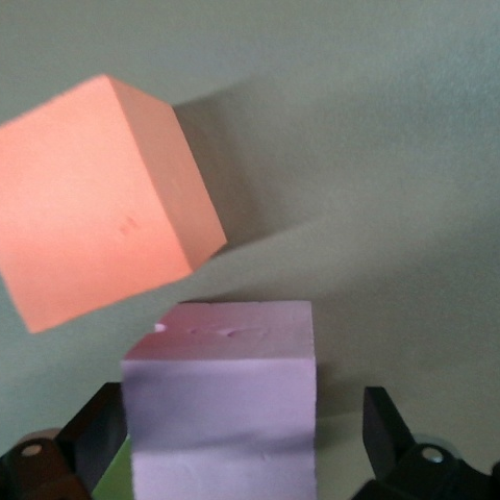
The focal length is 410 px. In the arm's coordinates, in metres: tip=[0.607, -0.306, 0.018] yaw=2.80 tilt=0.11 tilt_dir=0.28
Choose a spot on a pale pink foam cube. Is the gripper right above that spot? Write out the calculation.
Pale pink foam cube: at (221, 411)
Where the gripper would land: (245, 407)
Offset right in the picture ≈ -0.002 m
Offset up in the picture ≈ 0.018 m
Picture right, in the arm's axes = (cos(yaw), sin(yaw)) = (cos(2.80), sin(2.80)) = (-0.942, 0.335)
Picture up, in the arm's axes = (-sin(yaw), cos(yaw)) = (-0.335, -0.942)
Move = offset right × picture right + offset up × picture up = -0.002 × (-0.942, 0.335) + 0.018 × (-0.335, -0.942) = (-0.004, -0.018) m
Target = tip + move = (0.607, -0.306) + (-0.004, -0.018) = (0.603, -0.324) m
Distance to move = √((-0.004)² + (-0.018)²) = 0.018 m
Lined up (within 0.02 m)? 0.018 < 0.02, so yes
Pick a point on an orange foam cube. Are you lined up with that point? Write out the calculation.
Orange foam cube: at (81, 199)
Where the gripper would land: (245, 407)
Offset right in the picture ≈ -0.041 m
Offset up in the picture ≈ 0.085 m
Picture right, in the arm's axes = (cos(yaw), sin(yaw)) = (cos(2.80), sin(2.80)) = (-0.942, 0.335)
Picture up, in the arm's axes = (-sin(yaw), cos(yaw)) = (-0.335, -0.942)
Move = offset right × picture right + offset up × picture up = -0.041 × (-0.942, 0.335) + 0.085 × (-0.335, -0.942) = (0.010, -0.094) m
Target = tip + move = (0.607, -0.306) + (0.010, -0.094) = (0.617, -0.400) m
Distance to move = √(0.010² + (-0.094)²) = 0.095 m
Lined up (within 0.02 m)? 0.095 ≥ 0.02, so no
